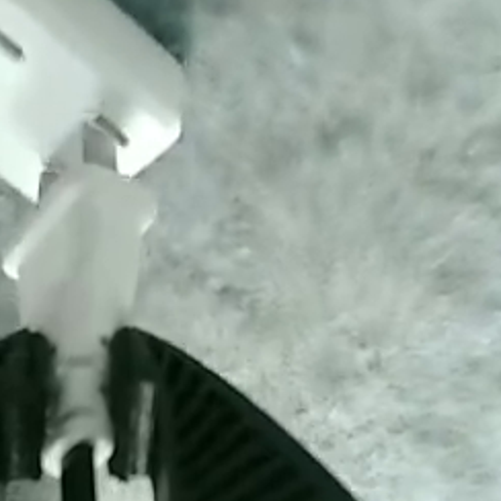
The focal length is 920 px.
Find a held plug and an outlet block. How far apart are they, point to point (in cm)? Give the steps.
Held plug: at (79, 249), depth ≈ 12.4 cm
Outlet block: at (7, 64), depth ≈ 14.0 cm
Difference in the image plane ≈ 2.9 cm
Depth difference = 14.0 - 12.4 = 1.6 cm
Distance = √(difference in the image plane² + depth difference²) = √(2.9² + 1.6²) = 3.3 cm
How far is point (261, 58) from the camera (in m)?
0.15
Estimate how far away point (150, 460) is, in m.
0.11
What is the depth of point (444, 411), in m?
0.20
